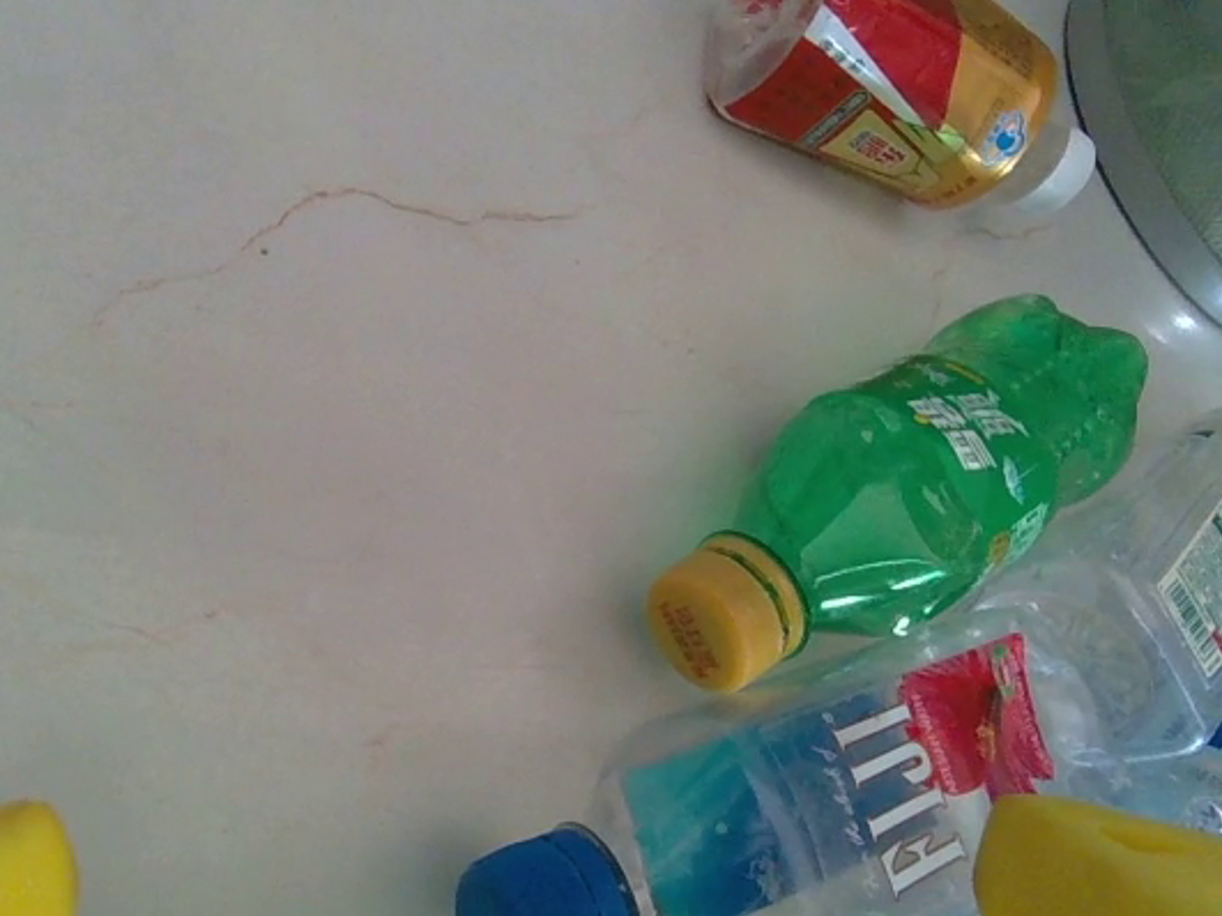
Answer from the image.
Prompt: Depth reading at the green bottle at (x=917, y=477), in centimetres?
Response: 20.0 centimetres

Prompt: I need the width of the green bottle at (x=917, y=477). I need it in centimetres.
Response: 5.5 centimetres

